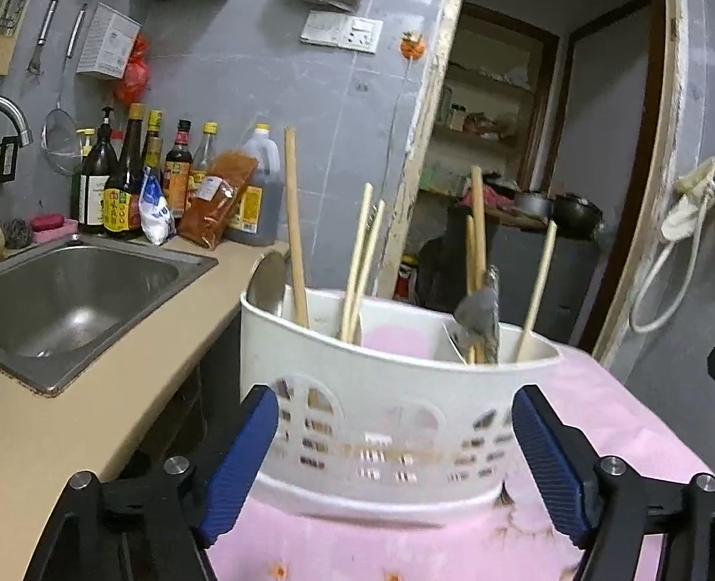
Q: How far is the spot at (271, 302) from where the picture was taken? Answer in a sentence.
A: The distance from the camera to the spot at (271, 302) is 20.4cm.
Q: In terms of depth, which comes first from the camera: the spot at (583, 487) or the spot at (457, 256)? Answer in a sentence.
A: Out of the spot at (583, 487) and the spot at (457, 256), closest to the camera is the spot at (583, 487).
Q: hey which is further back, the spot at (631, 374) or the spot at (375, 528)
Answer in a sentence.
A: Depth comparison of the spot at (631, 374) and the spot at (375, 528): the farther is the spot at (631, 374).
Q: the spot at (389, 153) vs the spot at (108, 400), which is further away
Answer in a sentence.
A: Ranking the spot at (389, 153) and the spot at (108, 400) by depth, the farther comes out as the spot at (389, 153).
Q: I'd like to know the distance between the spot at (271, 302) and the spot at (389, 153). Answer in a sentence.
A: A string stretched from the spot at (271, 302) to the spot at (389, 153) would measure 65.1cm.
